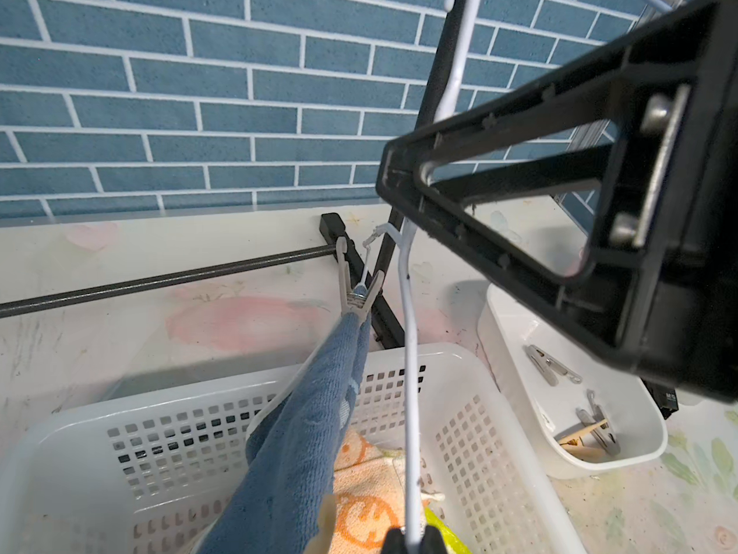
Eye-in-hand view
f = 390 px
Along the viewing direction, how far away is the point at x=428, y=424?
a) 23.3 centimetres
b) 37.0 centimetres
b
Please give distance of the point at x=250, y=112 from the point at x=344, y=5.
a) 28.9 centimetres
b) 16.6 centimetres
b
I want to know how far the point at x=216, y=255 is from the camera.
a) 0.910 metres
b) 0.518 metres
b
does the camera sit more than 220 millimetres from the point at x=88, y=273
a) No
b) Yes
b
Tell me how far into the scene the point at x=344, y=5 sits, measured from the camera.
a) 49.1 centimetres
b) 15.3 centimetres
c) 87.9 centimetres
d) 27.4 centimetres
a
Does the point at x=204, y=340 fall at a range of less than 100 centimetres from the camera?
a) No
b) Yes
b
